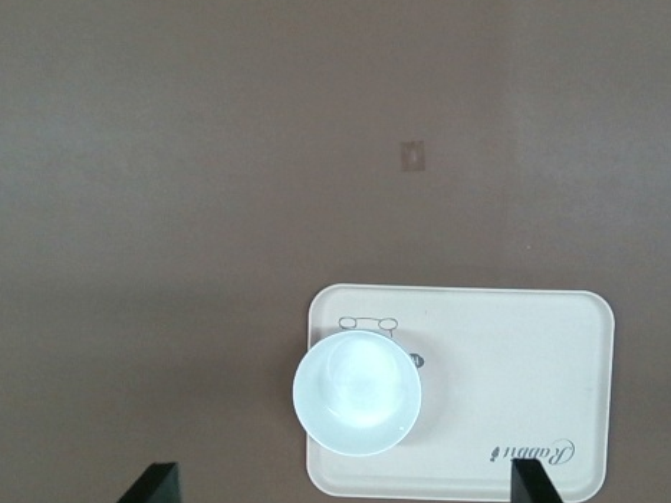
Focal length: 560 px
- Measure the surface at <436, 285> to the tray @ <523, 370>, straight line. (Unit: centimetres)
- 12.4 centimetres
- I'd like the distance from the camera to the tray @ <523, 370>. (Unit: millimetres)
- 549 millimetres
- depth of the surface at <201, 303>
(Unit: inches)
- 22.9 inches
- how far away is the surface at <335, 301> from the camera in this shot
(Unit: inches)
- 22.3 inches
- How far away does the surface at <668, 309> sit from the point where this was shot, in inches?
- 21.0 inches
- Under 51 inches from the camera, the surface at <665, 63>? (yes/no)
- Yes
